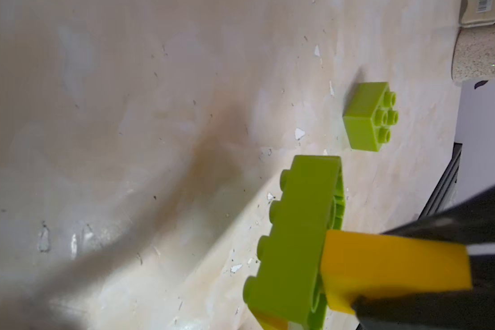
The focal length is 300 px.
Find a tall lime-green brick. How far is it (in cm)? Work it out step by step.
Pixel: (371, 115)
Edge pixels: (369, 83), (371, 150)
Apparent span = sqrt((371 - 369)**2 + (150 - 83)**2) = 67 px
True span ~ 4.4 cm
Depth = focal length * true span / apparent span = 300 * 4.4 / 67 = 19.7 cm
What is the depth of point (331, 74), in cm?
18.2
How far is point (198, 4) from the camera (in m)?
0.106
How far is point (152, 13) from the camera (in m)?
0.095
